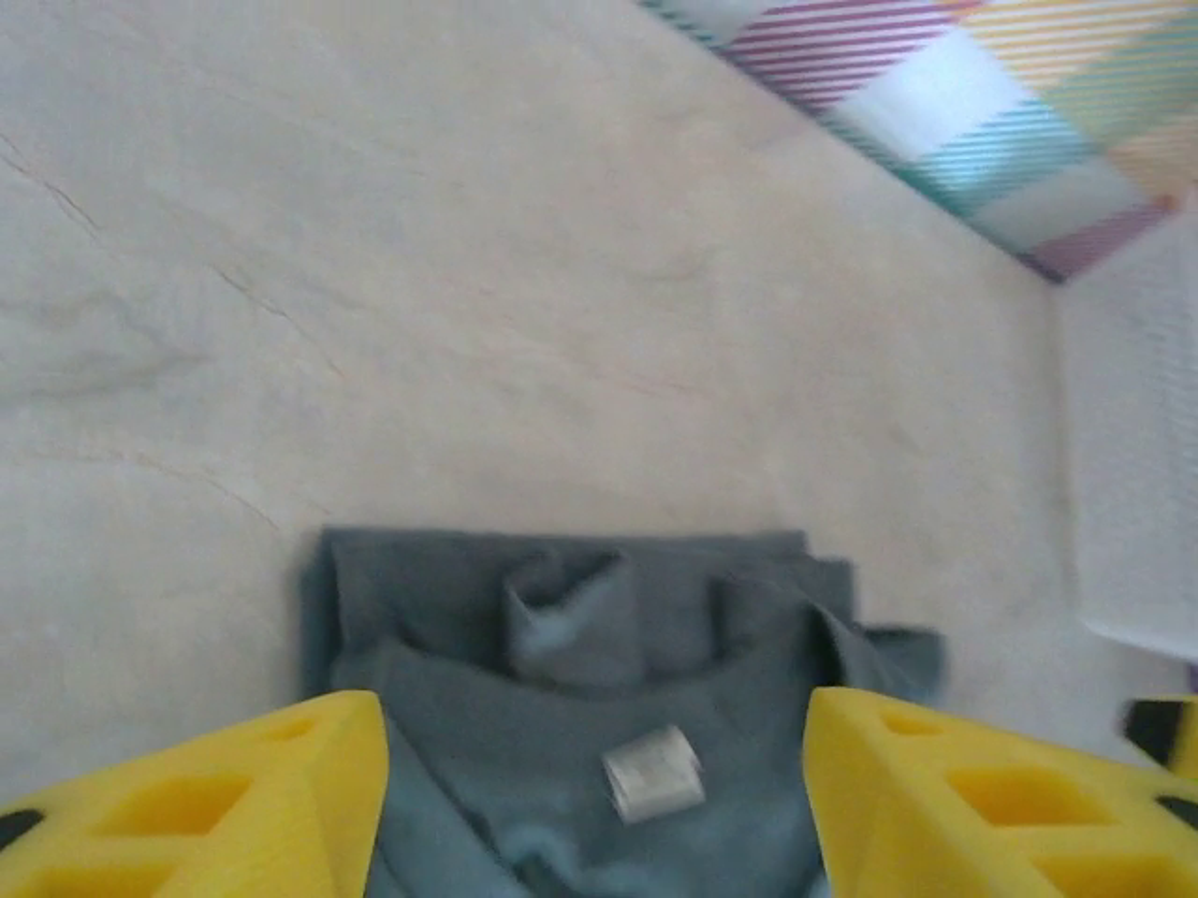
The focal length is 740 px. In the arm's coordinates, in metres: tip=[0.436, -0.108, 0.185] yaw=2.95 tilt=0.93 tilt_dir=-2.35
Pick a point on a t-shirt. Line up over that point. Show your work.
T-shirt: pixel (599, 695)
Where the gripper would land: (272, 690)
Gap right in the picture ≈ 0.082 m
Gap up in the picture ≈ -0.002 m
Picture right, in the arm's axes = (cos(yaw), sin(yaw)) = (cos(2.95), sin(2.95)) = (-0.982, 0.190)
Picture up, in the arm's axes = (-sin(yaw), cos(yaw)) = (-0.190, -0.982)
Move = gap right × picture right + gap up × picture up = 0.082 × (-0.982, 0.190) + (-0.002) × (-0.190, -0.982) = (-0.080, 0.018) m
Goal = tip + move = (0.436, -0.108) + (-0.080, 0.018) = (0.356, -0.090) m
Distance to move = √((-0.080)² + 0.018²) = 0.082 m
Lined up before the move (within 0.02 m)? 0.082 ≥ 0.02, so no
